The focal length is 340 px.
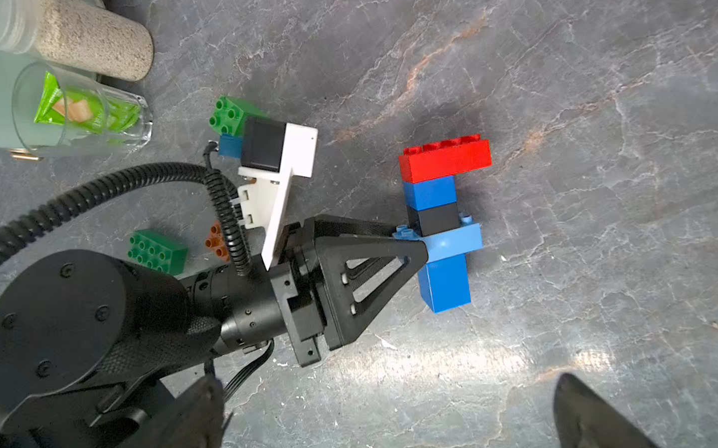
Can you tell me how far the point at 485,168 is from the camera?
27.2 centimetres

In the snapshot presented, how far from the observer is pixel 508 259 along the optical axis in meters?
0.275

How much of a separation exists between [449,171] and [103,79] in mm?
444

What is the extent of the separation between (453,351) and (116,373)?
9.50 inches

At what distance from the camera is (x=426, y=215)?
0.251 metres

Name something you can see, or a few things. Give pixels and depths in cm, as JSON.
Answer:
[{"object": "light blue crosspiece", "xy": [455, 244], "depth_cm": 25.1}]

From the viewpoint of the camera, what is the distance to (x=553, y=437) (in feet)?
0.915

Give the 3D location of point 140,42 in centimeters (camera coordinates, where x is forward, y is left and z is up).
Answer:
(38.6, 24.2, 19.0)

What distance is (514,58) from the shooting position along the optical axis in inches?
9.93

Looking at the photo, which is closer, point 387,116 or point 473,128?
point 473,128

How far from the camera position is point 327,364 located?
35.9 cm

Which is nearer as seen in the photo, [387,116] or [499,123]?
[499,123]

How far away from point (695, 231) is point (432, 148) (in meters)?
0.196

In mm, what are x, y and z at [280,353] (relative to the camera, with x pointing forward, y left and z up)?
(381, 82, -128)

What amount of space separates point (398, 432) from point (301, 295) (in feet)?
0.661

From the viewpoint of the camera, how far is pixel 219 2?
356 millimetres

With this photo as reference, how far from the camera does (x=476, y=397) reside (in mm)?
301
